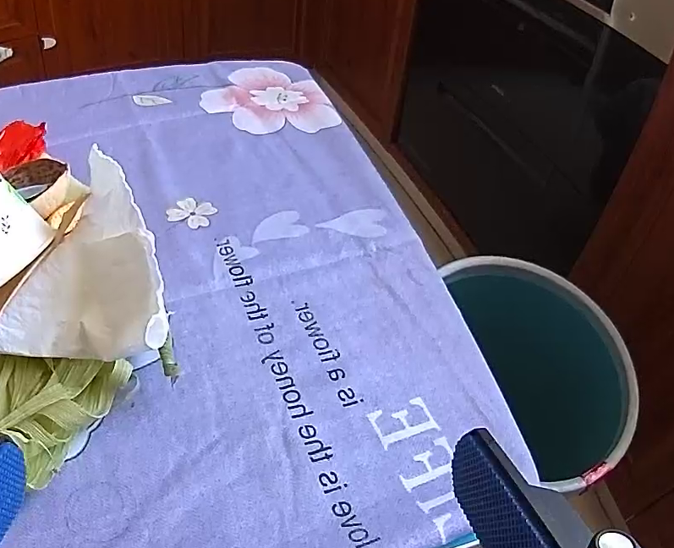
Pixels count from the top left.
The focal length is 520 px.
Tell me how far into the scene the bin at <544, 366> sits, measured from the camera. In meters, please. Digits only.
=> 0.520
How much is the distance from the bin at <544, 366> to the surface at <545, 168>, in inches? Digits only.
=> 15.6
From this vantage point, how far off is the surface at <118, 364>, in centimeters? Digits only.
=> 25.9
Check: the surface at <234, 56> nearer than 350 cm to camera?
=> yes
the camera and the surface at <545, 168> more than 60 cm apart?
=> yes
